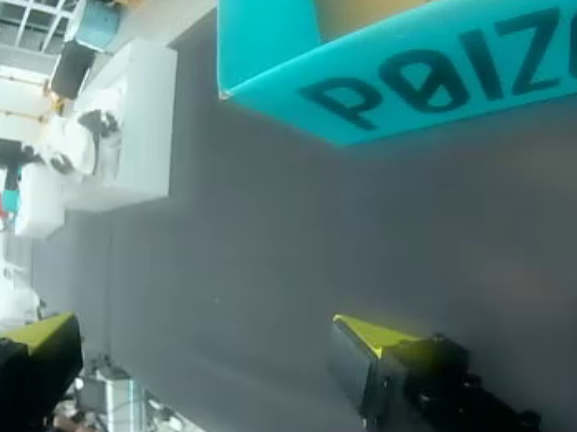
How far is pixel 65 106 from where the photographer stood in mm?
3924

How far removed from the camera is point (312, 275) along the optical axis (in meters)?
0.369

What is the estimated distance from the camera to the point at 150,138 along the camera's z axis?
549 mm

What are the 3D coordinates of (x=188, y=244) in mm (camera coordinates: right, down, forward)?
(-153, 44, 521)

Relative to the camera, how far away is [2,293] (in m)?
3.048

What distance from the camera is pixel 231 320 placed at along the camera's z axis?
1.454 ft

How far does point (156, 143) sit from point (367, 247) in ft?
1.337

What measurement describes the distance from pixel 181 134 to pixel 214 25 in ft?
0.664

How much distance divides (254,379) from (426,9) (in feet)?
1.370

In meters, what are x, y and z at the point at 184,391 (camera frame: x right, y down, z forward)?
(-0.153, 0.287, 0.498)

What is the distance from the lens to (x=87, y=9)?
8.920 feet

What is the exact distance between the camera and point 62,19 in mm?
3395

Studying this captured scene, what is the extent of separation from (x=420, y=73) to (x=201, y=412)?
1.703ft

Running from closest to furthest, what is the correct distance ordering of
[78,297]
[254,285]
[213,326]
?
[254,285] < [213,326] < [78,297]

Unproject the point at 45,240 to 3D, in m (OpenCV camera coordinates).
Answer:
(-1.037, 0.125, 1.251)

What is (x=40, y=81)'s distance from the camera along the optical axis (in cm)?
369.7

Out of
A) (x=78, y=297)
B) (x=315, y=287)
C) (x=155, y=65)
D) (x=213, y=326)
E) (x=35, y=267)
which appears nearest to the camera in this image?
(x=315, y=287)

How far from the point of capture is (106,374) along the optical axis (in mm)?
1817

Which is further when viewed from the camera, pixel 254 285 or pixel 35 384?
pixel 254 285

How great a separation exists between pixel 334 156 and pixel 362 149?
3.4 cm

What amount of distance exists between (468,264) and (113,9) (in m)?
4.042

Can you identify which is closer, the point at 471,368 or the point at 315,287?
the point at 471,368

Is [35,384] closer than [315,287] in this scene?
Yes
